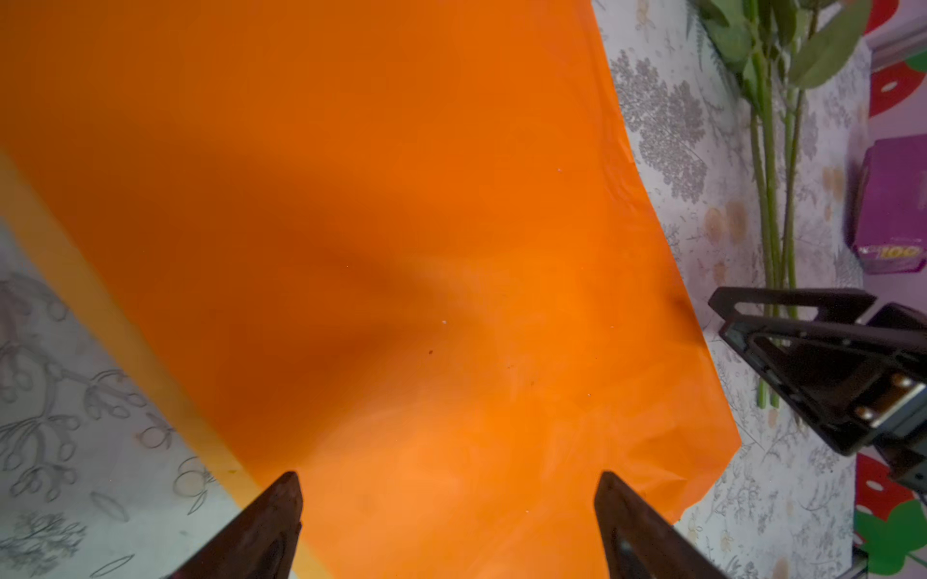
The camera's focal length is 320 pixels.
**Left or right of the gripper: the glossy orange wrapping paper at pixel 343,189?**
Left.

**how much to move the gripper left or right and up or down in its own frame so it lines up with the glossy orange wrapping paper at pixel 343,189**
45 millimeters left; 66 millimeters up.

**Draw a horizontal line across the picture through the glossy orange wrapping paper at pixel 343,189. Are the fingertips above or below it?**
Below.

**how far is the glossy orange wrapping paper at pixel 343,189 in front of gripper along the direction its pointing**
About 85 millimeters.

